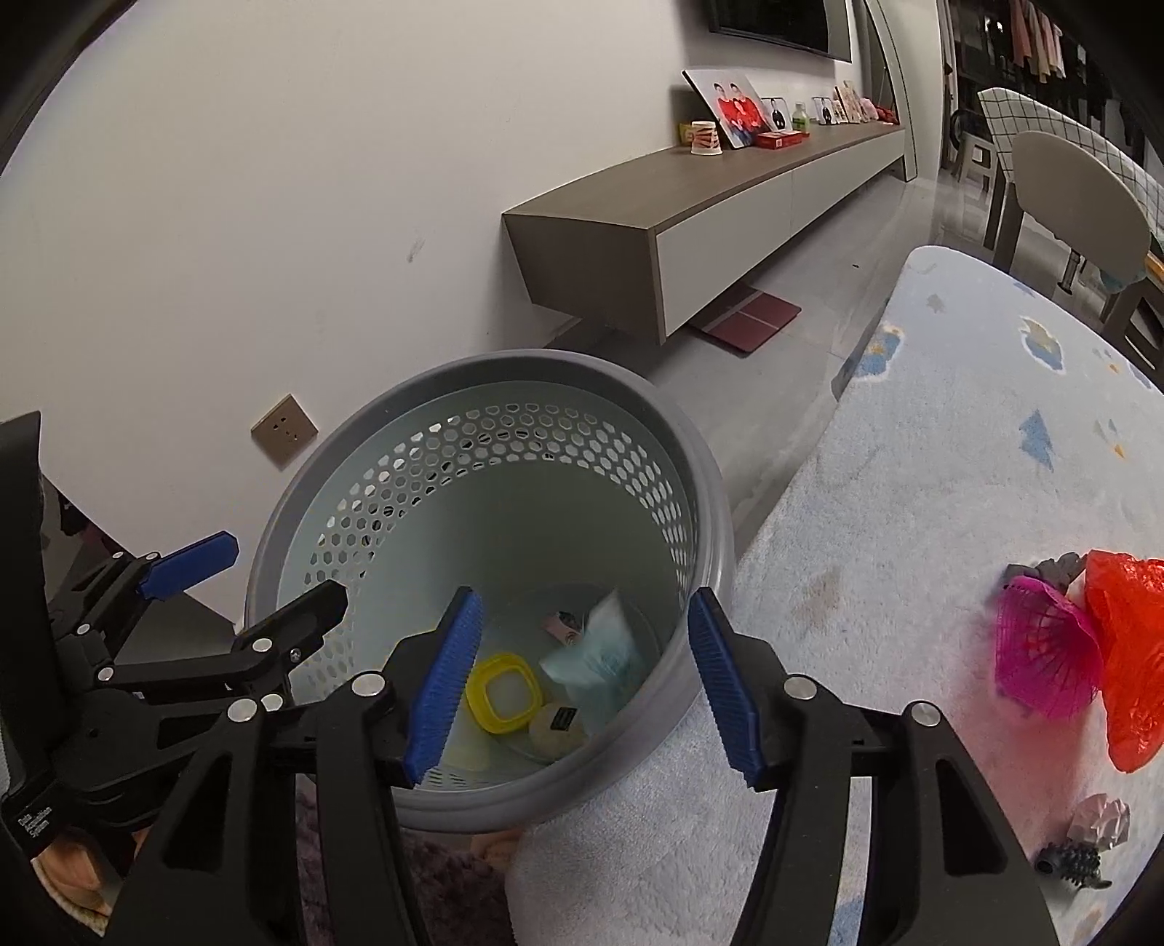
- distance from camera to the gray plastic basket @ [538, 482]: 34 centimetres
